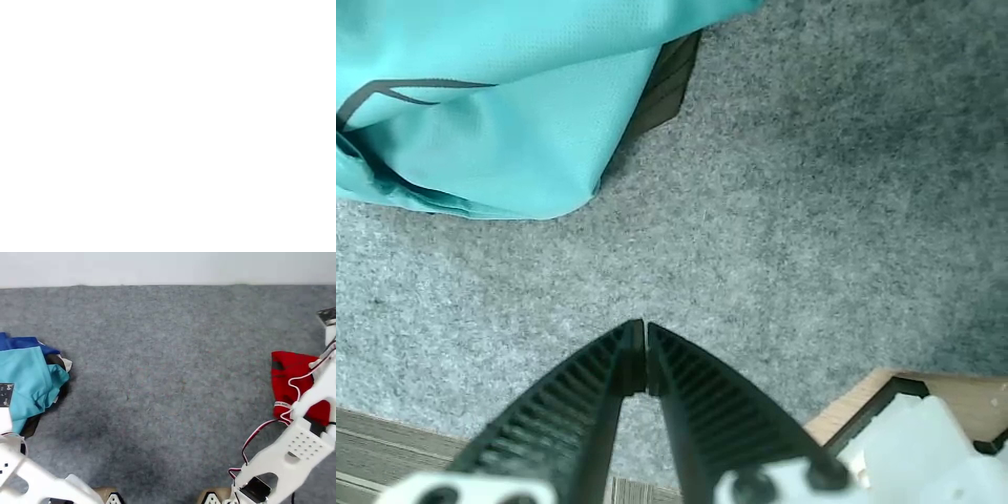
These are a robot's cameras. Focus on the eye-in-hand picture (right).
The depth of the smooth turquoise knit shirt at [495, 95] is 177mm.
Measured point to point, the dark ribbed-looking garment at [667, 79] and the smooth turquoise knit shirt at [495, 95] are 65mm apart.
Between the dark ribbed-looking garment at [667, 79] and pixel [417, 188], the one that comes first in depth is the dark ribbed-looking garment at [667, 79].
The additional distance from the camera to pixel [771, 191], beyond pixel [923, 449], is 46mm.
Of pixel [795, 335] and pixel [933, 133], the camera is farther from pixel [795, 335].
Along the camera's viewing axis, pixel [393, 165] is 196mm out.
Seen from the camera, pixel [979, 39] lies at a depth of 176mm.
